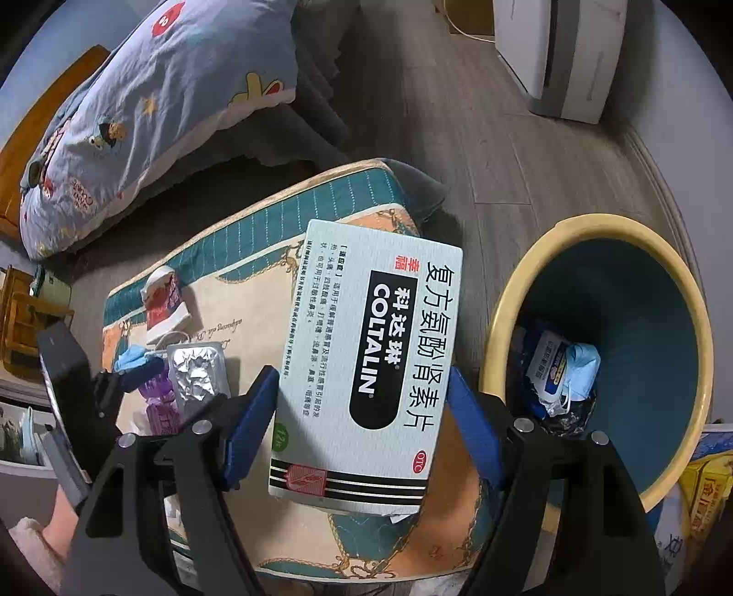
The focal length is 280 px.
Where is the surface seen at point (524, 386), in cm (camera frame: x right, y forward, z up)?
(21.0, 31.0, -11.2)

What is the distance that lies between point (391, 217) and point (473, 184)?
1.161 feet

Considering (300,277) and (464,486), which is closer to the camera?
(300,277)

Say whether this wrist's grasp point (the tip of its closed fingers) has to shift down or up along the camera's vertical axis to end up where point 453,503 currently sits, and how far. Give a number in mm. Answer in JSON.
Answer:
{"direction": "down", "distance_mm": 112}

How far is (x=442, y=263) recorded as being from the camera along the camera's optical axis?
0.12 metres

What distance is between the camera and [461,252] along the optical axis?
0.392 feet

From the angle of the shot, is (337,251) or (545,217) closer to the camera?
(337,251)

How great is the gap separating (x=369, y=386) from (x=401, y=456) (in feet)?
0.11

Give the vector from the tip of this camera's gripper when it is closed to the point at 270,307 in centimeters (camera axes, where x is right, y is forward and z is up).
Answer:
(-8.5, 11.9, 3.0)

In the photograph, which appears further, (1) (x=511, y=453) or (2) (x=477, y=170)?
(2) (x=477, y=170)

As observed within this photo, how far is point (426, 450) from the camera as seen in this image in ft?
0.34

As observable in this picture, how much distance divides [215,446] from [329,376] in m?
0.05

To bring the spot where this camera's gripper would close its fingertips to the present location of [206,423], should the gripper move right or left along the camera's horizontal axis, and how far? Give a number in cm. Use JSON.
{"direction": "left", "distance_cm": 4.9}

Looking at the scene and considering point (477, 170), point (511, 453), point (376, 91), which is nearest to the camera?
point (511, 453)

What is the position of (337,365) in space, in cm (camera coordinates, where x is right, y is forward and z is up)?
(-1.0, 10.8, -2.5)

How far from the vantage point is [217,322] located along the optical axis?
0.26 m

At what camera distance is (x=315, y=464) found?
10.1cm

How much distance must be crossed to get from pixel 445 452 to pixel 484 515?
2.58 inches

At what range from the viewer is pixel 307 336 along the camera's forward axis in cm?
10.9

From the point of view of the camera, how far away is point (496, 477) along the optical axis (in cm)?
6.2

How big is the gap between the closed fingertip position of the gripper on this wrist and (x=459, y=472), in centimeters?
11.6

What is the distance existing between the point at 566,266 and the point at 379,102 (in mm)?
690

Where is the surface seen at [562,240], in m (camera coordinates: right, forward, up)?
(0.149, 0.168, 0.044)

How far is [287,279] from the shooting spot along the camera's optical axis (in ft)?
0.83

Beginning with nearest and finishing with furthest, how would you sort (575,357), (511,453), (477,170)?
(511,453) < (575,357) < (477,170)

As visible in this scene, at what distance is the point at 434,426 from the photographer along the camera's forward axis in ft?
0.35

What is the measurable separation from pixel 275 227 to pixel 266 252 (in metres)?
0.03
